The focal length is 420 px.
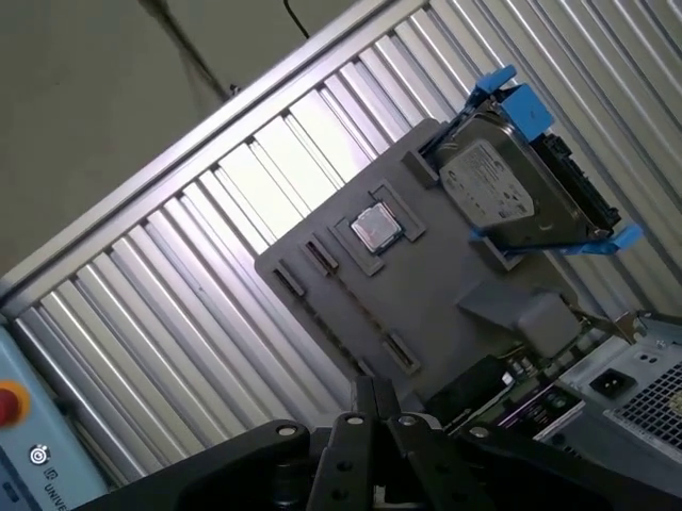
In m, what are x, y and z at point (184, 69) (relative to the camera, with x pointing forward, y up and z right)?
(1.095, 0.499, -0.410)

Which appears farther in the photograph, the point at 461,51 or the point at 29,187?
the point at 29,187

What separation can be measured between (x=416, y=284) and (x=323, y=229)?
9.5 centimetres

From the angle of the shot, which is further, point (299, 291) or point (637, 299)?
point (637, 299)

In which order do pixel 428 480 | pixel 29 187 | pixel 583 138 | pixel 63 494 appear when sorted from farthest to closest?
pixel 29 187
pixel 583 138
pixel 63 494
pixel 428 480

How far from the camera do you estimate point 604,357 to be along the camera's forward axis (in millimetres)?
375

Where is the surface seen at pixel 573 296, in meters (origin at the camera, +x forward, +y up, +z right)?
(0.379, -0.033, 0.211)

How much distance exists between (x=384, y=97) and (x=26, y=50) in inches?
46.06

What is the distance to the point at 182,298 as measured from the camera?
14.73 inches

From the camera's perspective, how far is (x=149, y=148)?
1.09m

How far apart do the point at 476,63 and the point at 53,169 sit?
44.58 inches

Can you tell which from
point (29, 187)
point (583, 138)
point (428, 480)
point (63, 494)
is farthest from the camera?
point (29, 187)

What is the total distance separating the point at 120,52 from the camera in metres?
1.08

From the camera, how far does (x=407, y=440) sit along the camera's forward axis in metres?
0.10

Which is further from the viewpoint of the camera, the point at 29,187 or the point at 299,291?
the point at 29,187

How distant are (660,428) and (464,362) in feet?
0.47

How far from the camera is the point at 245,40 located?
1.03 meters

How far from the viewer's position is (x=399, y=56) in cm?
37.3

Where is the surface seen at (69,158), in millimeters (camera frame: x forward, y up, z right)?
(1093, 267, -712)

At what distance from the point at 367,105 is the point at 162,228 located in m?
0.21

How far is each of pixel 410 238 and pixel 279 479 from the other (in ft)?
0.92

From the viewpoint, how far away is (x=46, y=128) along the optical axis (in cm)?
108.9

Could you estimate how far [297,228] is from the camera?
36.7 centimetres
